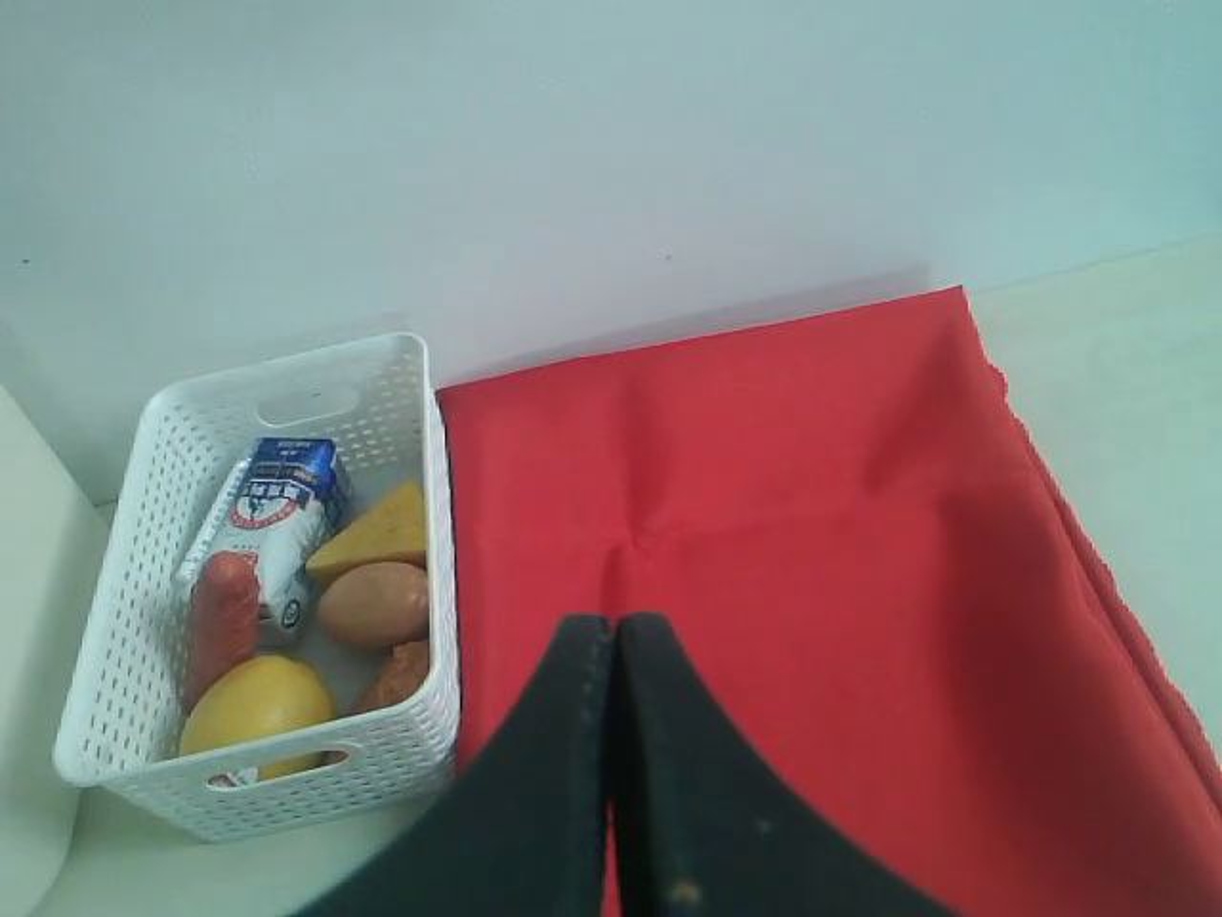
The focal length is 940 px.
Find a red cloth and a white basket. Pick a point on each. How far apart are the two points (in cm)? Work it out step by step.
Red cloth: at (825, 491), depth: about 47.0 cm
White basket: at (367, 386), depth: about 50.0 cm
Gap in the image plane: about 24.2 cm
Depth gap = 50.0 - 47.0 = 3.0 cm
Distance = sqrt(gap in the image plane^2 + depth gap^2) = sqrt(24.2^2 + 3.0^2) = 24.4 cm
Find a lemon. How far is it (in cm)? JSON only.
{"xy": [273, 696], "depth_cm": 39.2}
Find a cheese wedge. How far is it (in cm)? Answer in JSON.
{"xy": [388, 533], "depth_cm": 46.3}
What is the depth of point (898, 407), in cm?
48.8
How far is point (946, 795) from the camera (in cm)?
36.5
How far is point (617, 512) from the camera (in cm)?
47.5
